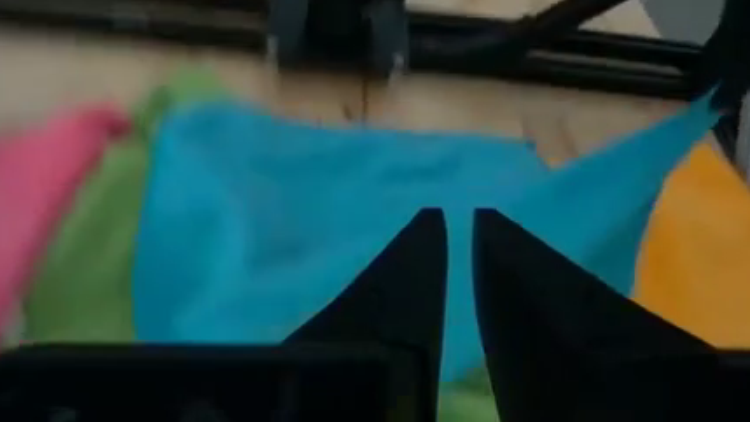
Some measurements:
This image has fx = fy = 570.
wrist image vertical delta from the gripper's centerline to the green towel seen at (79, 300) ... down 13.3 cm
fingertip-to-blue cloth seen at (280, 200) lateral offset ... left 10.0 cm
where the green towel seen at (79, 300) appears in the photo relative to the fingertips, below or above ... below
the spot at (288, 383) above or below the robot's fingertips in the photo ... below
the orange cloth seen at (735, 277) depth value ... 41.0 cm
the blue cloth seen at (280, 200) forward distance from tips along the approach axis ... 24.2 cm
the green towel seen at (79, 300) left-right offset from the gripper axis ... left 19.7 cm
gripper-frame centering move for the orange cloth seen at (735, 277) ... right 22.2 cm; down 17.7 cm
